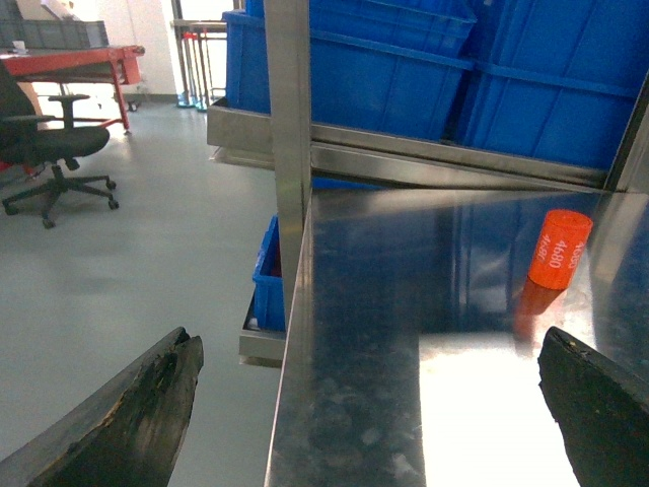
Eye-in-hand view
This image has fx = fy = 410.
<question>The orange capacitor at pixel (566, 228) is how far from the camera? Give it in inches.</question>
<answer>The distance between the lens and the orange capacitor at pixel (566, 228) is 17.4 in.</answer>
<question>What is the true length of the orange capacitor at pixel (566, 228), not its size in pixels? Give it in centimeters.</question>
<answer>Along its longest axis, the orange capacitor at pixel (566, 228) measures 9.4 cm.</answer>
